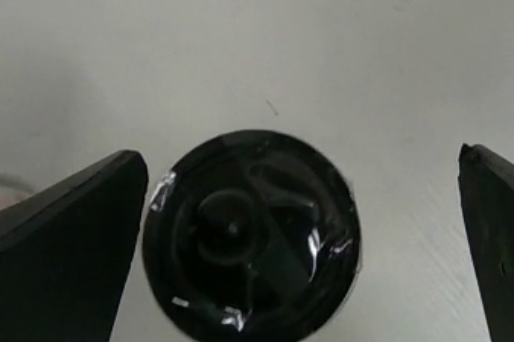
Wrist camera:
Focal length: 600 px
Along the camera's viewing axis, the black cap at [250, 242] is 15.7 cm out.
For the fingers to line up with the black cap at [250, 242], the hand should shift 1.4 cm left.
